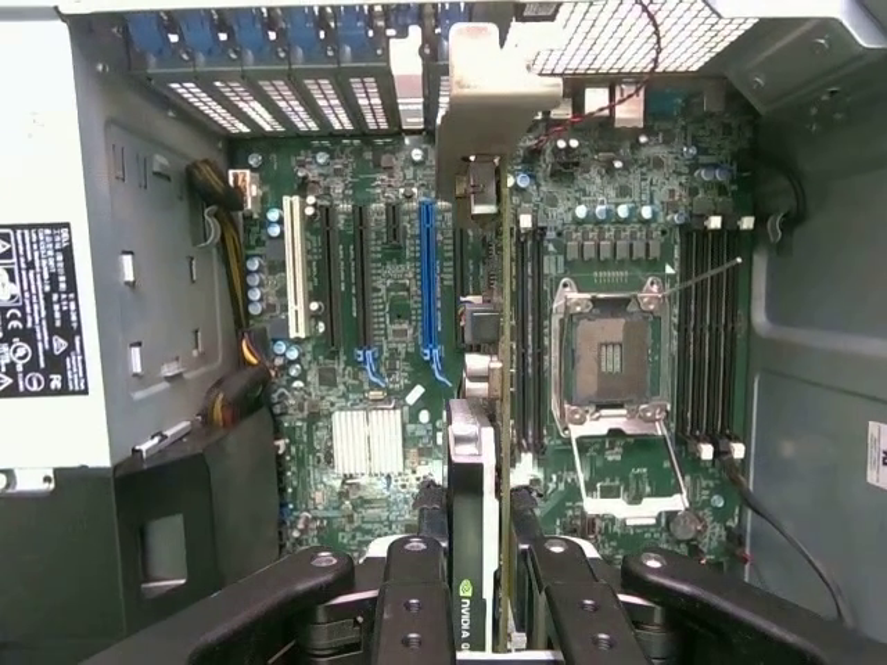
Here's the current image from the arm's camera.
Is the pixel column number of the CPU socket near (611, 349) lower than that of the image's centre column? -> no
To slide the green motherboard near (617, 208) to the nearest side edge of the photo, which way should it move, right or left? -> right
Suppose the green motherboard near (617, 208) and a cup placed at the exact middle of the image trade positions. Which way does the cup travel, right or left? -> right
